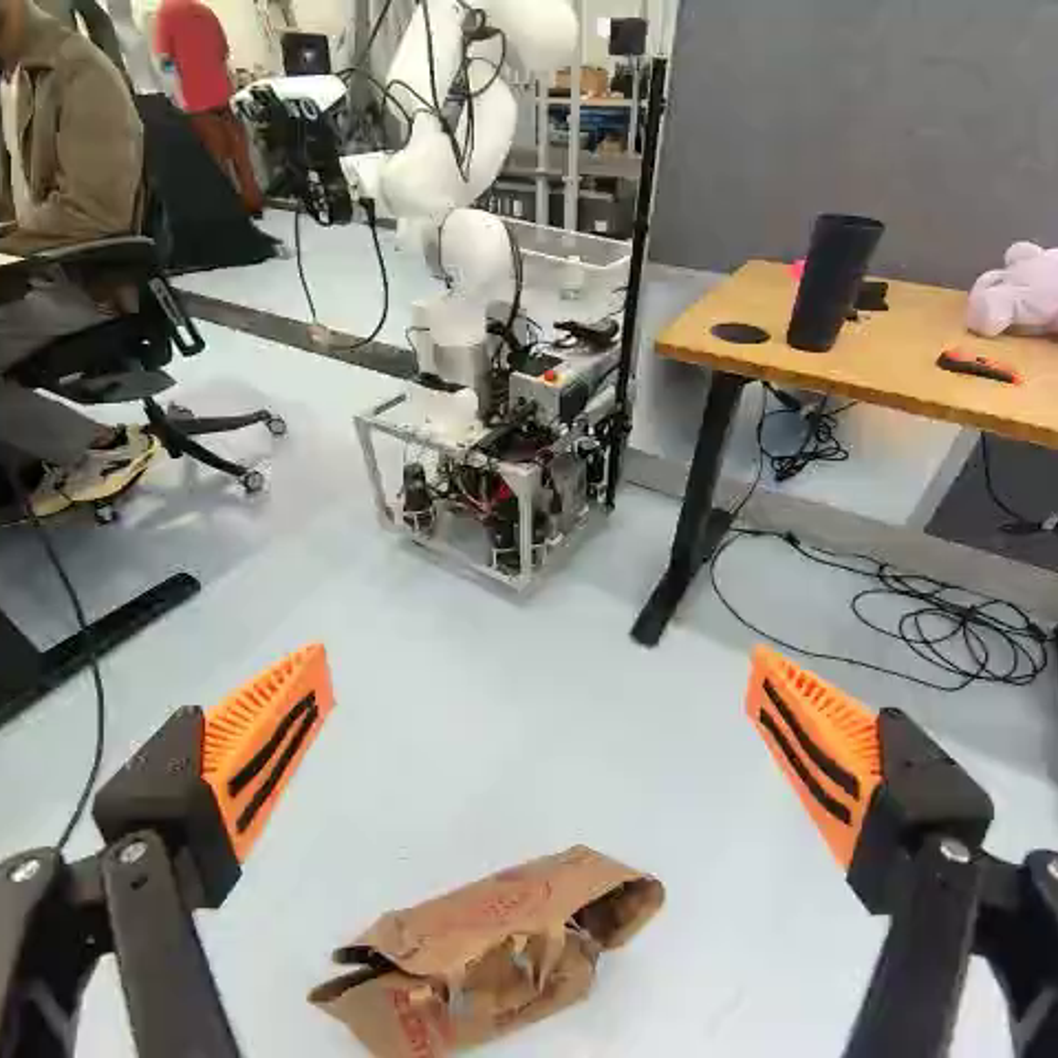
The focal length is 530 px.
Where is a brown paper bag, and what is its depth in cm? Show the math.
Pixel: (477, 964)
Edges: (334, 1015), (663, 894)
Apparent size = √((663 - 334)² + (1015 - 894)²) = 351 px
Actual size ≈ 37.6 cm
Distance = focal length · actual size / apparent size = 530 · 37.6 / 351 = 56.8 cm
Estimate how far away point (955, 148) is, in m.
0.957
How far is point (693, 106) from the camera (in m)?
1.129
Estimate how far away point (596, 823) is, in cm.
94.1
